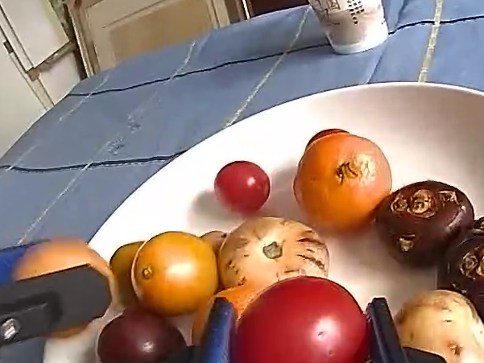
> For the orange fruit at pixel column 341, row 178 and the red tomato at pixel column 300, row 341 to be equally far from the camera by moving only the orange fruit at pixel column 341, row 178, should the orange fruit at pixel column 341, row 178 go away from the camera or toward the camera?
toward the camera
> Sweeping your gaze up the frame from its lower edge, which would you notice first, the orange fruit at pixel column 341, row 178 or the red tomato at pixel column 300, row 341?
the red tomato
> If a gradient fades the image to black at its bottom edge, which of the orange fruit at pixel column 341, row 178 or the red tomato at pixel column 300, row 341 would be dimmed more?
the red tomato
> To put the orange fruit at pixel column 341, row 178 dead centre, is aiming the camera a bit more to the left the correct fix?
no
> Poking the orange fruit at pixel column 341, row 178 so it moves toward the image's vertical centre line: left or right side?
right
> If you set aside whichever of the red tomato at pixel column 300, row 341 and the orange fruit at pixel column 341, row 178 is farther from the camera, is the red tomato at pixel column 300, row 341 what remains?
yes
